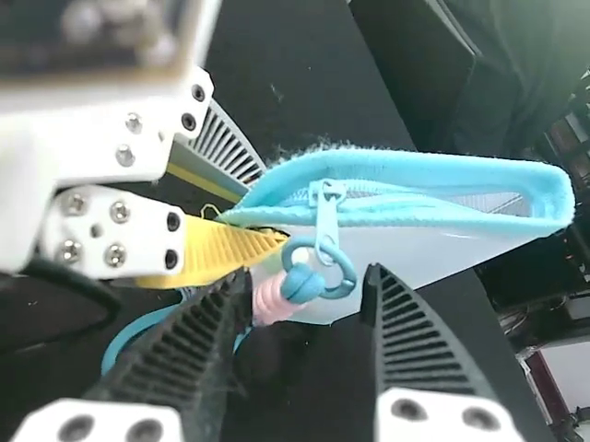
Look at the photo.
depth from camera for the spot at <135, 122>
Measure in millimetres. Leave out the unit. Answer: 126
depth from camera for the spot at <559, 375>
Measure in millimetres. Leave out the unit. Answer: 1571
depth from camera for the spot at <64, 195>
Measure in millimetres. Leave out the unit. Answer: 108
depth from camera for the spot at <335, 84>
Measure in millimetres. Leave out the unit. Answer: 500
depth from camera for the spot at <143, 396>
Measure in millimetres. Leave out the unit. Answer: 83
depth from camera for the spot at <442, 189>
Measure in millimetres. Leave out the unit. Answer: 173
